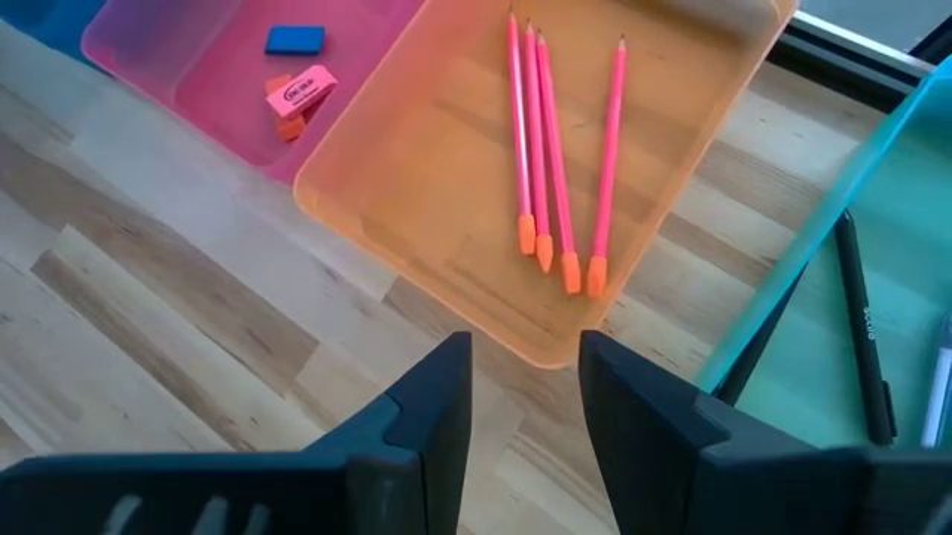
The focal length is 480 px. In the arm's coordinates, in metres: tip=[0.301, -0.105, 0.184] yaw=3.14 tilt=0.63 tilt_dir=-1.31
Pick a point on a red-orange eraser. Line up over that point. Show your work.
Red-orange eraser: pixel (570, 259)
Going straight down, the gripper lands at: (560, 375)
Gap right in the picture: about 0.009 m
Gap up in the picture: about 0.070 m
Picture right, in the arm's axes = (cos(yaw), sin(yaw)) = (cos(3.14), sin(3.14)) = (-1.000, 0.002)
Picture up, in the arm's axes = (-sin(yaw), cos(yaw)) = (-0.002, -1.000)
Move = gap right * picture right + gap up * picture up = 0.009 * (-1.000, 0.002) + 0.070 * (-0.002, -1.000) = (-0.009, -0.070) m
Goal = tip + move = (0.301, -0.105) + (-0.009, -0.070) = (0.292, -0.175) m
Length of the move = sqrt((-0.009)^2 + (-0.070)^2) = 0.071 m
Lined up before the move (within 0.02 m)? 0.071 >= 0.02, so no
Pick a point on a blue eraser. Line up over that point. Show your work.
Blue eraser: pixel (292, 39)
Going straight down, the gripper lands at: (560, 375)
Gap right in the picture: about -0.195 m
Gap up in the picture: about 0.253 m
Picture right, in the arm's axes = (cos(yaw), sin(yaw)) = (cos(3.14), sin(3.14)) = (-1.000, 0.002)
Picture up, in the arm's axes = (-sin(yaw), cos(yaw)) = (-0.002, -1.000)
Move = gap right * picture right + gap up * picture up = -0.195 * (-1.000, 0.002) + 0.253 * (-0.002, -1.000) = (0.194, -0.253) m
Goal = tip + move = (0.301, -0.105) + (0.194, -0.253) = (0.495, -0.358) m
Length of the move = sqrt(0.194^2 + (-0.253)^2) = 0.319 m
Lined up before the move (within 0.02 m)? 0.319 >= 0.02, so no
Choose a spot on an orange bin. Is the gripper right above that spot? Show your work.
Orange bin: pixel (405, 180)
Going straight down, the gripper lands at: (560, 375)
Gap right in the picture: about -0.103 m
Gap up in the picture: about 0.134 m
Picture right, in the arm's axes = (cos(yaw), sin(yaw)) = (cos(3.14), sin(3.14)) = (-1.000, 0.002)
Picture up, in the arm's axes = (-sin(yaw), cos(yaw)) = (-0.002, -1.000)
Move = gap right * picture right + gap up * picture up = -0.103 * (-1.000, 0.002) + 0.134 * (-0.002, -1.000) = (0.103, -0.134) m
Goal = tip + move = (0.301, -0.105) + (0.103, -0.134) = (0.404, -0.239) m
Length of the move = sqrt(0.103^2 + (-0.134)^2) = 0.169 m
Lined up (within 0.02 m)? 0.169 >= 0.02, so no
